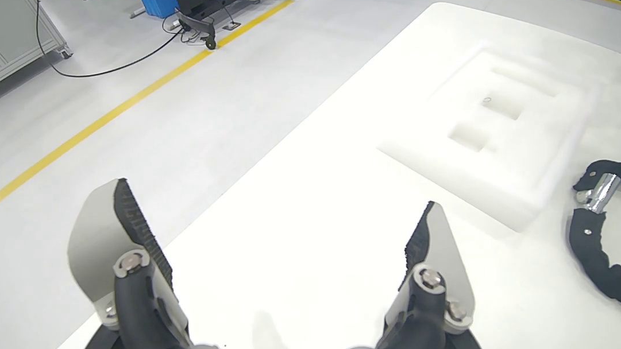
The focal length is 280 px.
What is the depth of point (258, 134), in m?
1.369
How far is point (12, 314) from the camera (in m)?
0.966
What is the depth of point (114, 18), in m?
2.805
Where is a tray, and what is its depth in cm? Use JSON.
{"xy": [512, 186], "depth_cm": 29.3}
